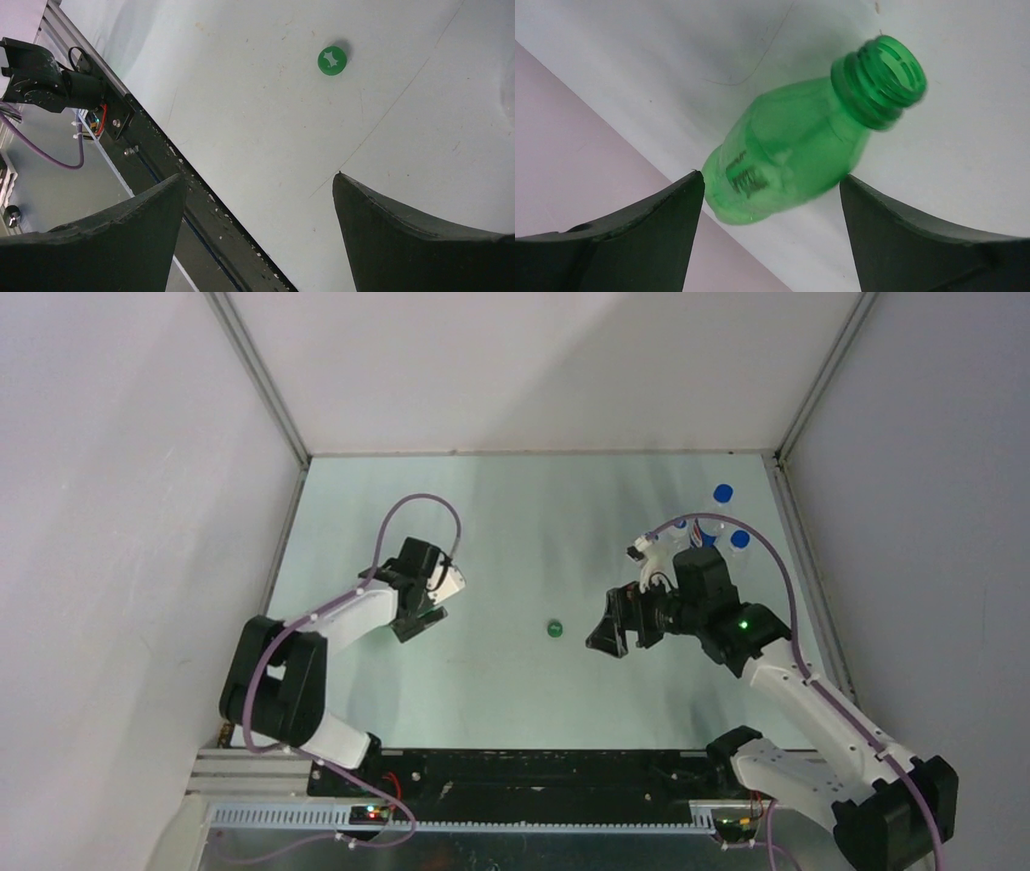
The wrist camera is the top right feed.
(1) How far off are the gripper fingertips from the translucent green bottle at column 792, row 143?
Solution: 5 cm
